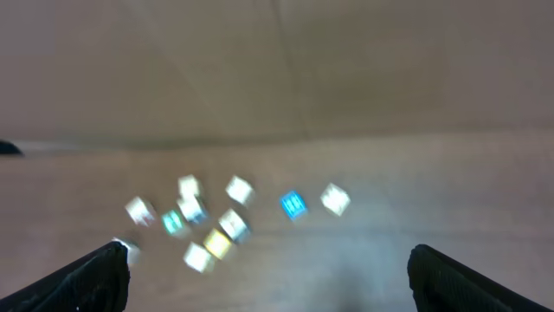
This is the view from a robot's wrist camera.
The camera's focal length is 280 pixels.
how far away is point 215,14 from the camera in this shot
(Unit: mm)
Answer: 289 mm
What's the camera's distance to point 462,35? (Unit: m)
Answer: 0.290 m
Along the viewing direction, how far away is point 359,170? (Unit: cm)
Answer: 46.2 cm
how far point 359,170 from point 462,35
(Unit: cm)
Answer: 23.5 cm
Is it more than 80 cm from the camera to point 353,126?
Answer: no
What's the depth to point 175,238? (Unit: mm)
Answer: 485 mm
